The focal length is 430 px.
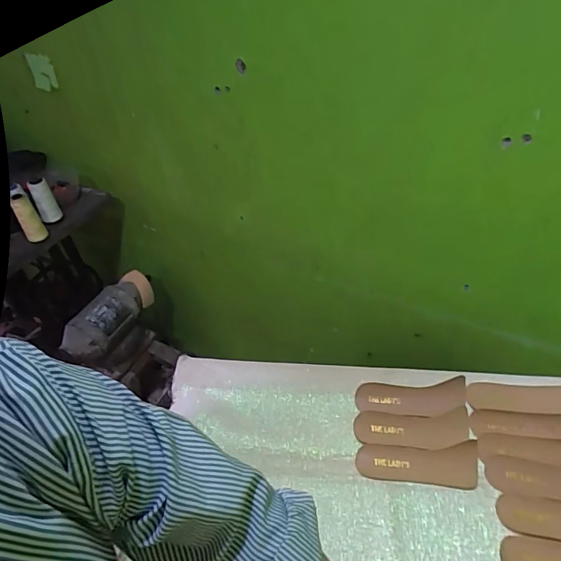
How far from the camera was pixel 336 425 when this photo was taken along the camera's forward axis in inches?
23.74

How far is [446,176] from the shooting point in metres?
0.707

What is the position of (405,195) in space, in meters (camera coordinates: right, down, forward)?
(0.230, -0.156, 0.782)

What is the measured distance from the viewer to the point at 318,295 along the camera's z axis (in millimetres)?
1082

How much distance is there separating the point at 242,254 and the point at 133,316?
1.151 feet

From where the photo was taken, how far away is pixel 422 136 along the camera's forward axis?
2.207 ft

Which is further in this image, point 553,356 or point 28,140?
point 28,140

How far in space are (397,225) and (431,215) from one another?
72 millimetres

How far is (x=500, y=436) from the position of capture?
0.564m

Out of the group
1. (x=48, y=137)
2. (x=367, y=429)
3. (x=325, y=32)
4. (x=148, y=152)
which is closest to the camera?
(x=325, y=32)

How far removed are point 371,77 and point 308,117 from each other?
0.184 meters

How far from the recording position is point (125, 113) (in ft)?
3.309

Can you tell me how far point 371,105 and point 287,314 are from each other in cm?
63.8

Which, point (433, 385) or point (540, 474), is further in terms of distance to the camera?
point (433, 385)

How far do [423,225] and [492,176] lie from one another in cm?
17.1

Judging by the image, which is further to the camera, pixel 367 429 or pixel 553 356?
pixel 553 356

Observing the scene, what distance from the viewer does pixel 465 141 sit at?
651 millimetres

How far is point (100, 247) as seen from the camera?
1.415 metres

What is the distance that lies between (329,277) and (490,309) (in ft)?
1.186

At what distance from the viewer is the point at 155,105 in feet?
3.110

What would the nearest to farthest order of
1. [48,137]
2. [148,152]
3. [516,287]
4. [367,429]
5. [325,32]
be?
[325,32] → [367,429] → [516,287] → [148,152] → [48,137]

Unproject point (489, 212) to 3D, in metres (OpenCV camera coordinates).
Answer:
(0.352, -0.115, 0.716)

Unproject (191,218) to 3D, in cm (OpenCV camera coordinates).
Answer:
(-23.5, -16.5, 112.6)
